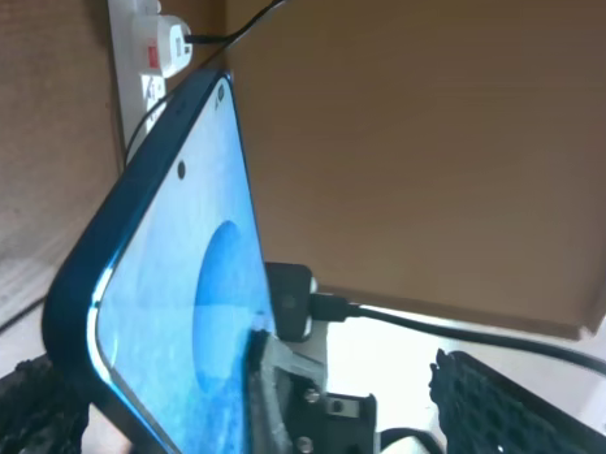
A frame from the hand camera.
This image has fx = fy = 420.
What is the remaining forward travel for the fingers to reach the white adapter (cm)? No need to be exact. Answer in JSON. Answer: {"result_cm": 31}
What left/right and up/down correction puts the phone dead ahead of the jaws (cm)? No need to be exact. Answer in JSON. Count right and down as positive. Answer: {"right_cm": -2, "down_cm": -3}
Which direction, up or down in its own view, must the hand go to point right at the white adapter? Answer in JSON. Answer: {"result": "up"}
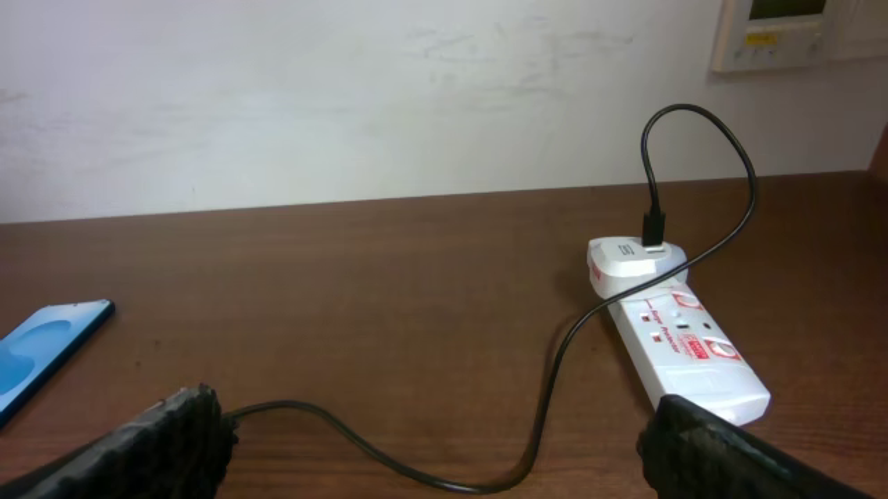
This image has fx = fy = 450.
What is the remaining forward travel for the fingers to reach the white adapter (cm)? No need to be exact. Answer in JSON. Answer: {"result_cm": 16}
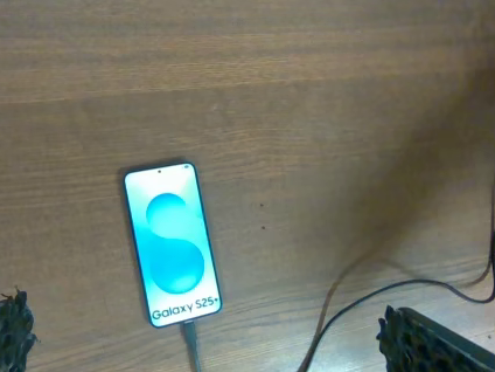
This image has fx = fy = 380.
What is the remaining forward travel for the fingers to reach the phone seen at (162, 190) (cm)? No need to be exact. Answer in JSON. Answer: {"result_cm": 28}
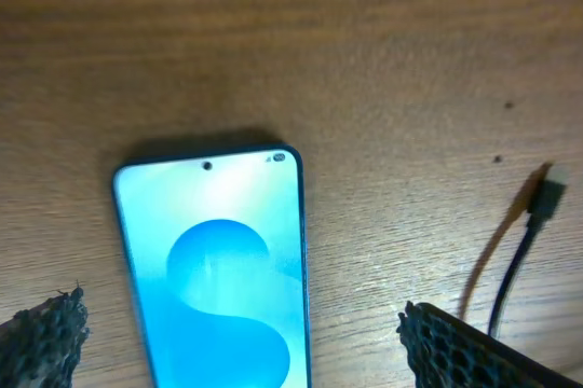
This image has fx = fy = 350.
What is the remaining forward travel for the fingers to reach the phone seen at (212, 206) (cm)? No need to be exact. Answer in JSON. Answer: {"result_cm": 5}
